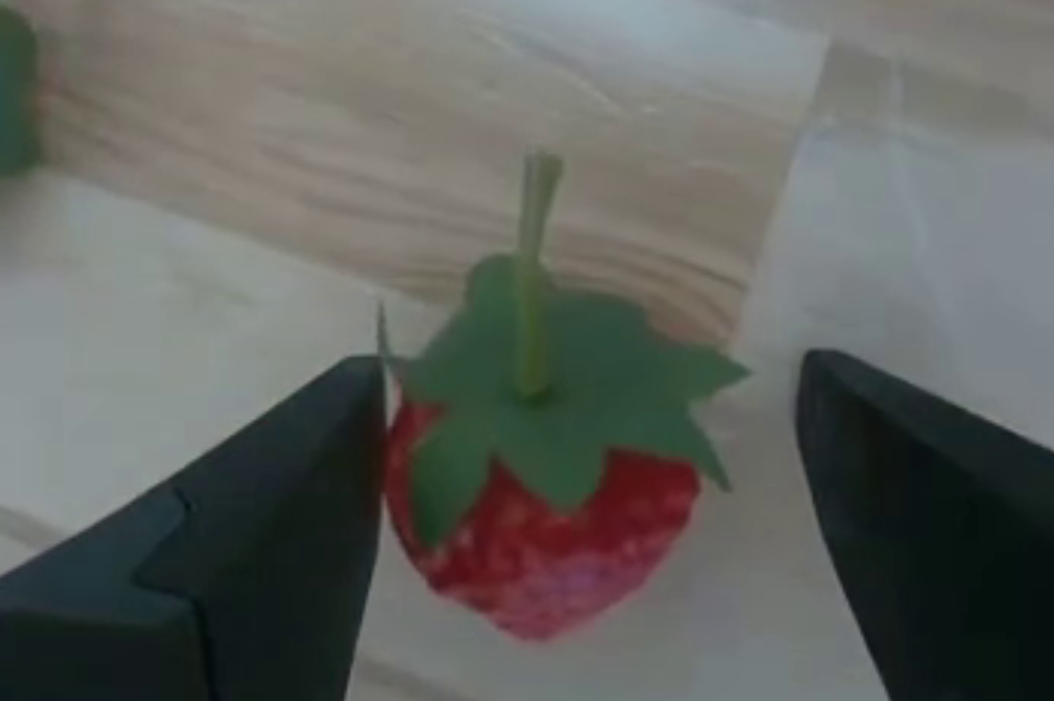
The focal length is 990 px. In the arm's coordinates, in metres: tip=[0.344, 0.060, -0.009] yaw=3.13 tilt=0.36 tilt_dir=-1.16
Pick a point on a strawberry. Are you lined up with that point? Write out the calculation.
Strawberry: at (539, 472)
Spot straight below the gripper: (598, 387)
Gap right in the image ≈ -0.006 m
Gap up in the image ≈ -0.007 m
Image right, in the arm's axes = (cos(yaw), sin(yaw)) = (cos(3.13), sin(3.13)) = (-1.000, 0.012)
Image up, in the arm's axes = (-sin(yaw), cos(yaw)) = (-0.012, -1.000)
Move = gap right × image right + gap up × image up = -0.006 × (-1.000, 0.012) + (-0.007) × (-0.012, -1.000) = (0.006, 0.007) m
Goal = tip + move = (0.344, 0.060) + (0.006, 0.007) = (0.350, 0.067) m
Length of the move = √(0.006² + 0.007²) = 0.009 m
Lined up (within 0.02 m)? 0.009 < 0.02, so yes
